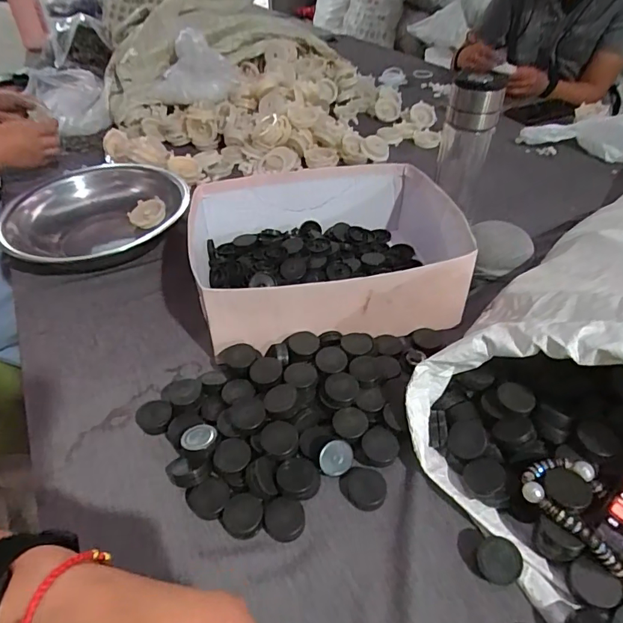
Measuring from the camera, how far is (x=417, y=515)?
0.377 m

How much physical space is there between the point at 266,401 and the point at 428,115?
812mm

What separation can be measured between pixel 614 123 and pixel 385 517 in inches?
34.73

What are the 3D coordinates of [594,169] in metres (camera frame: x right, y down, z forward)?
(0.535, -0.268, 0.864)

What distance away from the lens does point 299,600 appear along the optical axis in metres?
0.340

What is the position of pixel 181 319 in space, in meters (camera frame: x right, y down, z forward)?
(-0.156, 0.010, 0.546)

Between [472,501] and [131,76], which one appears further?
[131,76]

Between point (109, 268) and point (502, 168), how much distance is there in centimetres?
73.1

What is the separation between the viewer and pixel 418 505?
0.384 meters

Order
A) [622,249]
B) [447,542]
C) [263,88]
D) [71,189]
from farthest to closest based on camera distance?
1. [263,88]
2. [71,189]
3. [622,249]
4. [447,542]

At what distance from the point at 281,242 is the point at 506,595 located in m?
0.454

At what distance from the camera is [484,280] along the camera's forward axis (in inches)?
24.37

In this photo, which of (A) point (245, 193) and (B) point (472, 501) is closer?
(B) point (472, 501)

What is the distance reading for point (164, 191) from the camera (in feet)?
2.398

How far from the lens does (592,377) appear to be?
415 millimetres

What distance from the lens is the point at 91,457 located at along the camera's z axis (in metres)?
0.427

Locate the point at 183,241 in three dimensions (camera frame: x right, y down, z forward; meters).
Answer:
(-0.189, -0.103, 0.671)

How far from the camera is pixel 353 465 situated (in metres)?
0.416

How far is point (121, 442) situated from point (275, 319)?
18.8 centimetres

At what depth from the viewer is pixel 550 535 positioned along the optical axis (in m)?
0.340

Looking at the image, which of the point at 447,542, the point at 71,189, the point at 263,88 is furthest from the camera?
the point at 263,88

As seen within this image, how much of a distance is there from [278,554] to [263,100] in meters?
0.840

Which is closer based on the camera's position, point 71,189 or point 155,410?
point 155,410
